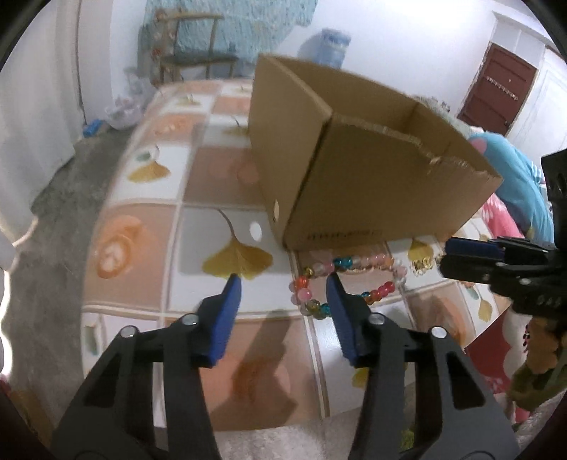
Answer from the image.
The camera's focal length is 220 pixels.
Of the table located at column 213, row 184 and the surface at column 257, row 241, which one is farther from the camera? the table located at column 213, row 184
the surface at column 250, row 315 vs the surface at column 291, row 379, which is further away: the surface at column 250, row 315
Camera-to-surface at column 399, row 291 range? ~6.7 in
